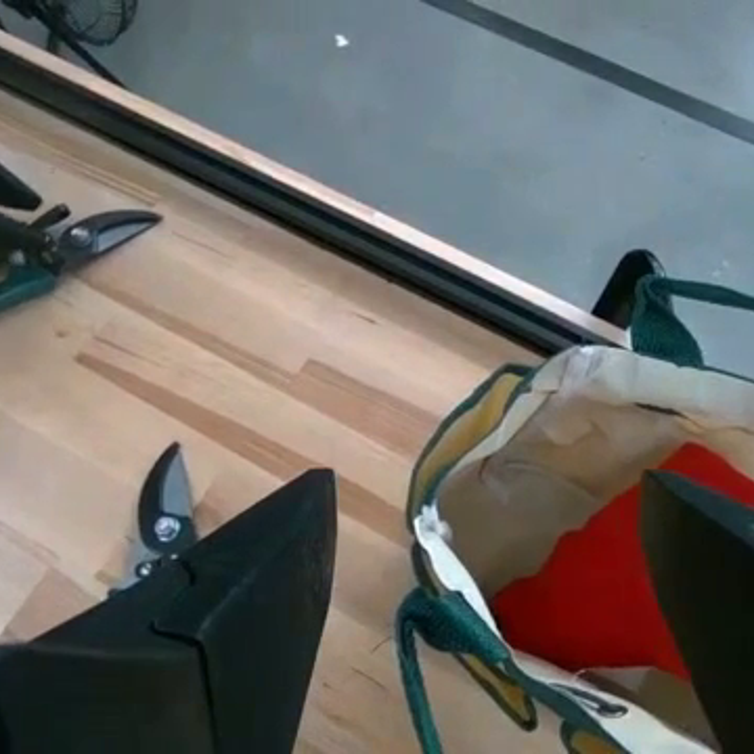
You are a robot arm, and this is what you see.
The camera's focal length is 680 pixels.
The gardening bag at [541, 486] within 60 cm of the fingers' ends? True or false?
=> True
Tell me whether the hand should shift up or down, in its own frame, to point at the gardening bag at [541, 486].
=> Down
